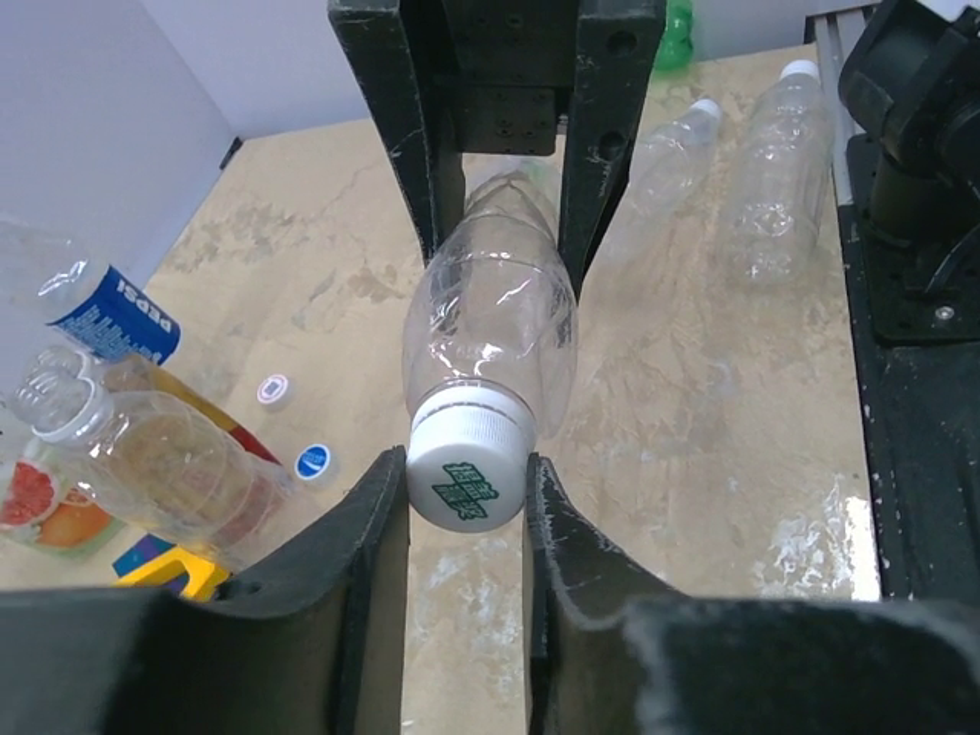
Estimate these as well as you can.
- If a cover slid in from the right edge of the image, would the white cap at column 475, row 435 be hidden after or before the blue cap at column 314, row 458?
- Before.
- Taking horizontal pixel position as a number rising toward the right, does the blue cap at column 314, row 458 score higher than the white cap at column 475, row 435?
- No.
- With +z pointing forward from the camera, does the green bottle at column 676, row 52 have the lesser z coordinate compared with the white cap at column 475, row 435?
- No.
- If you spun the picture half a turn, which of the white cap at column 475, row 435 or the green bottle at column 676, row 52 would sit lower in the frame?
- The green bottle.
